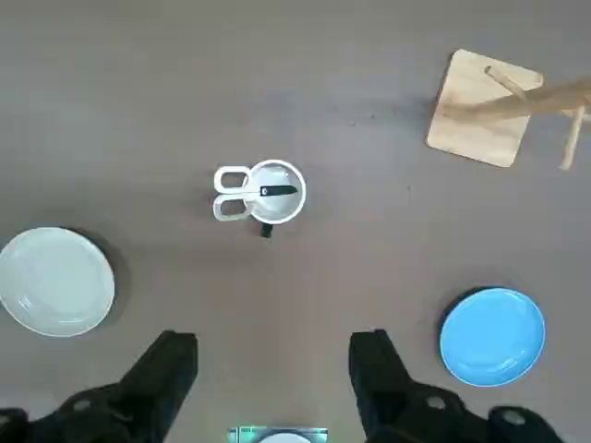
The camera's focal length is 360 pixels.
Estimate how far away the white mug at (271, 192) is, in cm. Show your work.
Real span ≈ 13.3 cm
Edges: (218, 192), (306, 192)
Span in pixels = 306 - 218 = 88 px
Distance = focal length · real span / span in pixels = 360 · 13.3 / 88 = 54.4 cm
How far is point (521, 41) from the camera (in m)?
0.586
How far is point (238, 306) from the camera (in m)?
0.659
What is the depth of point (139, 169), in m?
0.608
